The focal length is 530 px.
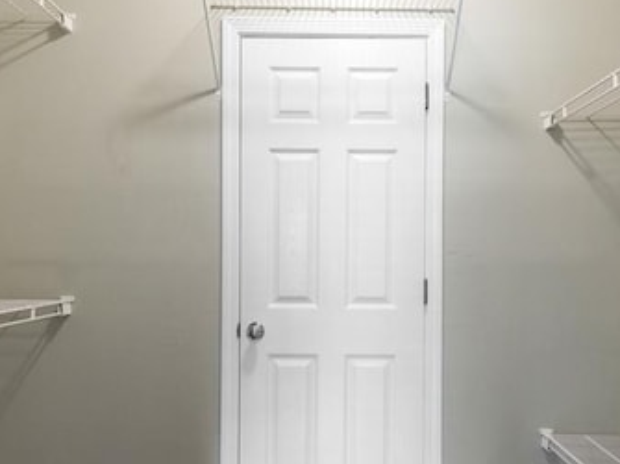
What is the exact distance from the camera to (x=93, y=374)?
1984mm

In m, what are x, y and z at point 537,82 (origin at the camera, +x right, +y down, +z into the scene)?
(0.85, -0.56, 1.98)

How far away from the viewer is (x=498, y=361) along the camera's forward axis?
1.93m

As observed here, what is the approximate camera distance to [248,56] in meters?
2.03

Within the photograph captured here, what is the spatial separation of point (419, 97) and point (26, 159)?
57.8 inches

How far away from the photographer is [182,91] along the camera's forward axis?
203 cm

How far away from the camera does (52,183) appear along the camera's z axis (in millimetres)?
2036

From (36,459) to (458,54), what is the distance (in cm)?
217

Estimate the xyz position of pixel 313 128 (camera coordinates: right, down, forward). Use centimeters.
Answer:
(2, -38, 201)

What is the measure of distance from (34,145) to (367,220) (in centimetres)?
126

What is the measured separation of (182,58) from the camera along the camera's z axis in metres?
2.04

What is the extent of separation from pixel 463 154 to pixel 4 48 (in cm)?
174

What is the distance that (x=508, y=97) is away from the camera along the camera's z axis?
1.99 meters

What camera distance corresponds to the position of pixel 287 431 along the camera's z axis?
1.95 meters

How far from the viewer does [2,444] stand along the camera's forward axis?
1.98 meters

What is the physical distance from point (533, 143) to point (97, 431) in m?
1.95

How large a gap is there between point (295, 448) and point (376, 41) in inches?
60.8

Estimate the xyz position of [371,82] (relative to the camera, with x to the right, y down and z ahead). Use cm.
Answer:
(23, -55, 201)
